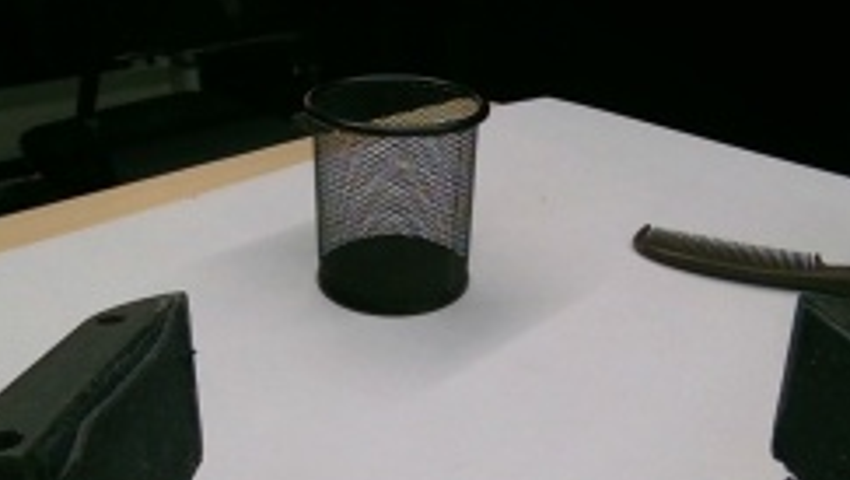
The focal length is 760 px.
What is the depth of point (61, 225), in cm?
49.3
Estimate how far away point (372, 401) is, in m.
0.330
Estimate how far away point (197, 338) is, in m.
0.366
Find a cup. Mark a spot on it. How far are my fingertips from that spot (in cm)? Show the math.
Where the fingertips would meet: pixel (507, 349), depth: about 11.2 cm
Cup: pixel (397, 194), depth: about 35.5 cm
Ahead = object depth - fingertip depth = 35.5 - 11.2 = 24.3 cm
Right of the fingertips: about -3.0 cm
Down from the fingertips: about -6.8 cm
Total distance = sqrt(ahead^2 + right^2 + down^2) = sqrt(24.3^2 + (-3.0)^2 + (-6.8)^2) = 25.4 cm
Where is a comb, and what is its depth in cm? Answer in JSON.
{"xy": [750, 261], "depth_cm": 43.3}
